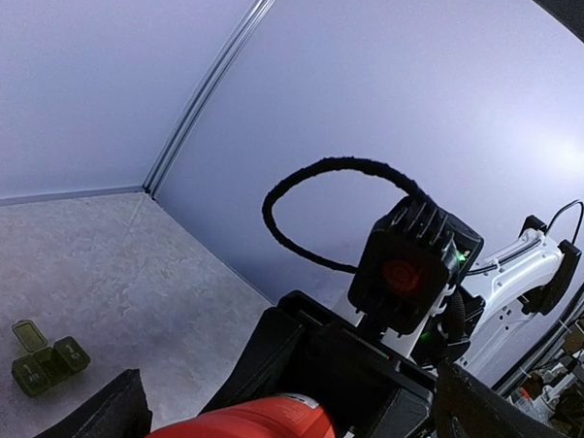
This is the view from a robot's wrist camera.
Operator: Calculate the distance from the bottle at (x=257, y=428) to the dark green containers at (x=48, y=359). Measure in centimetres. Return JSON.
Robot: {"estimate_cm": 33.3}
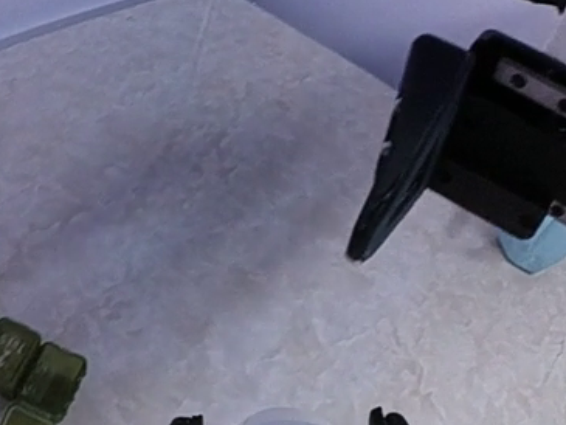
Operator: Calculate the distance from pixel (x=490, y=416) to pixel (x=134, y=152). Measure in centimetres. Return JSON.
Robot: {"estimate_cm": 35.9}
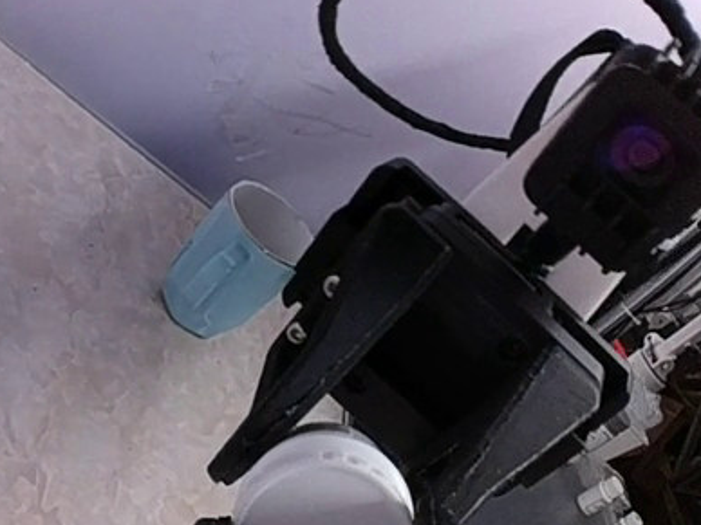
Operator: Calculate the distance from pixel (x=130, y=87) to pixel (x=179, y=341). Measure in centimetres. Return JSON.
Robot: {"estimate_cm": 33.1}
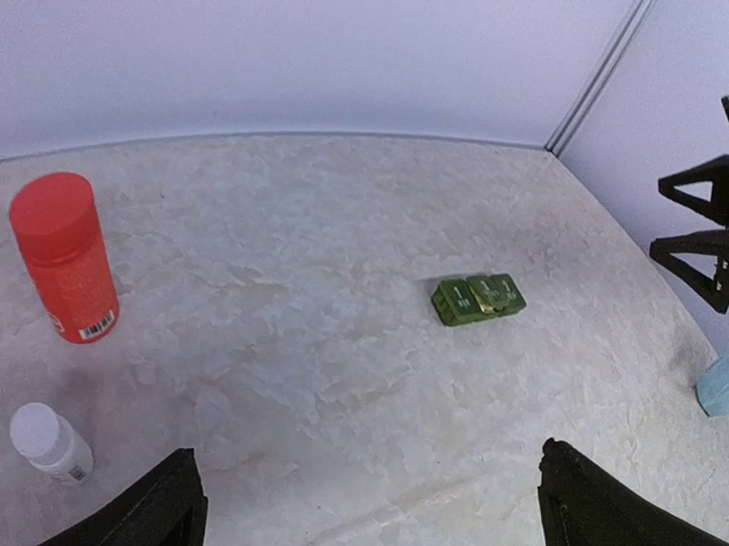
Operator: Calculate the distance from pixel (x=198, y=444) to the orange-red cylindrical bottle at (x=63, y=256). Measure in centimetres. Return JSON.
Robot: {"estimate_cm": 13.5}
